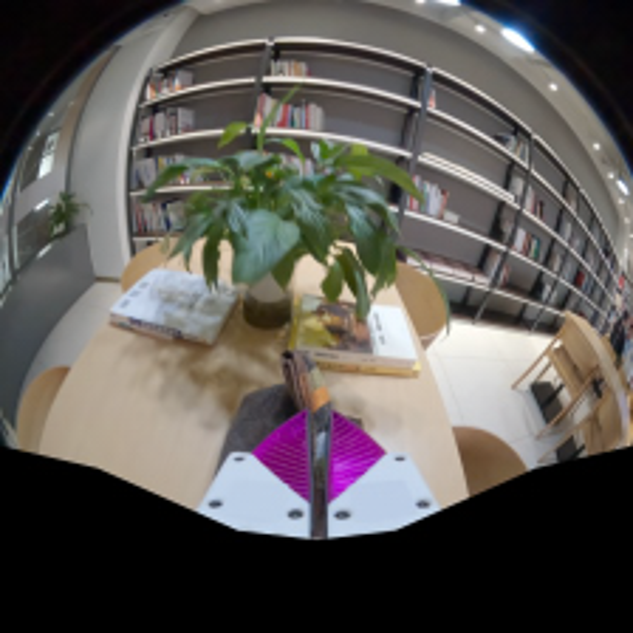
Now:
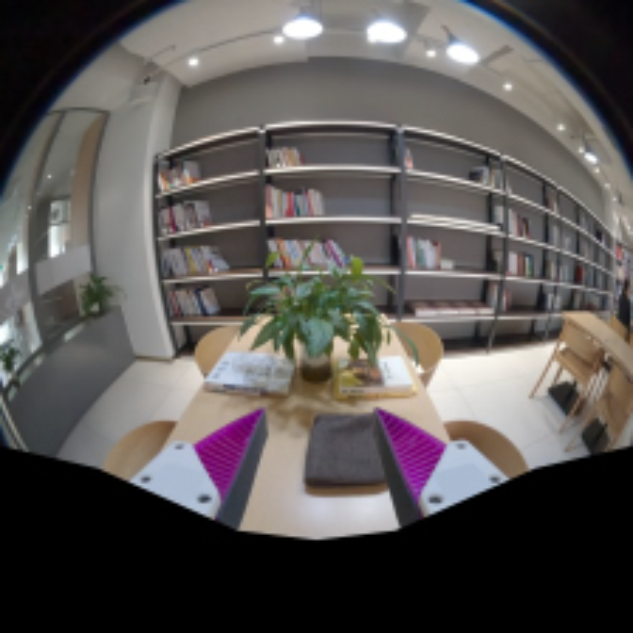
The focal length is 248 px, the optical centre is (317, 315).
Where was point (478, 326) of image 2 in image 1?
[469, 293]
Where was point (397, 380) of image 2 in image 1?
[393, 347]
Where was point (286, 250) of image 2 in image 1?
hidden
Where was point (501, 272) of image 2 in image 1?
[506, 244]
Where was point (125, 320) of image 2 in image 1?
[89, 238]
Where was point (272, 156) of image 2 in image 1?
[276, 68]
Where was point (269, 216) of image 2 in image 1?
[258, 124]
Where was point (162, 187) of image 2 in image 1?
[148, 97]
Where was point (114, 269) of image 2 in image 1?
[85, 186]
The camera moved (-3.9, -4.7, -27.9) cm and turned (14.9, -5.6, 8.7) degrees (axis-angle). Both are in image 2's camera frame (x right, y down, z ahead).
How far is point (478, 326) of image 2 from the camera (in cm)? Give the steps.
In image 1: (469, 293)
Lens distortion: too large to triangulate
Depth by eye ~ 230.8 cm
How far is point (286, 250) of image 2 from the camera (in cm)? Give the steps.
In image 1: hidden, so can't triangulate
Depth by eye ~ 194.4 cm
